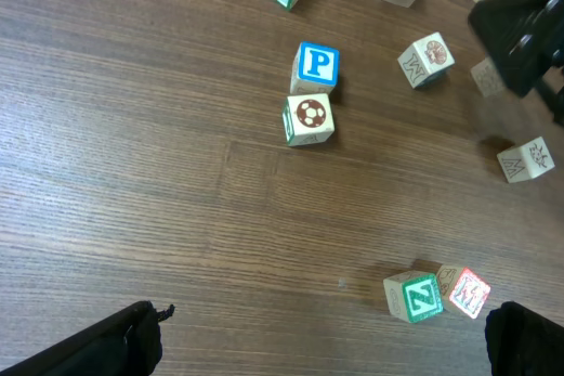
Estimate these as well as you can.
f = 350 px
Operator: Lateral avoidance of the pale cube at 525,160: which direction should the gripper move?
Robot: left
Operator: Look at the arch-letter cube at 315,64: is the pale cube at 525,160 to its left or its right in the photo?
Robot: right
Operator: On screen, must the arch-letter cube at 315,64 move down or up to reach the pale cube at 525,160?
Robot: down
